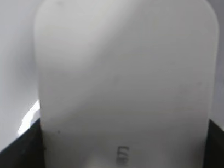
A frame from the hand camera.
Input: What depth does the camera see the surface at (106, 101) at (millimeters)? Number only.
Output: 95
Input: Give the depth of the eraser @ (126, 92) relative to the camera. Answer in millimeters. Number only.
Output: 93
Input: How far into the scene is the surface at (190, 139), counting from the camera (millimeters)? Number only.
Output: 96
Input: How far are the eraser @ (126, 92) and the surface at (46, 67) from each other (millimeters)? Number only.
Output: 29
Input: distance camera the surface at (61, 129)
Answer in millimeters. Number only.
Output: 99
Input: Report the point-to-point distance between the surface at (126, 49) and the surface at (105, 141). Answer in millimeters. Number only.
Output: 35
Input: does the surface at (105, 141) exceed 200 millimetres in distance from the camera
True or false?
Output: false
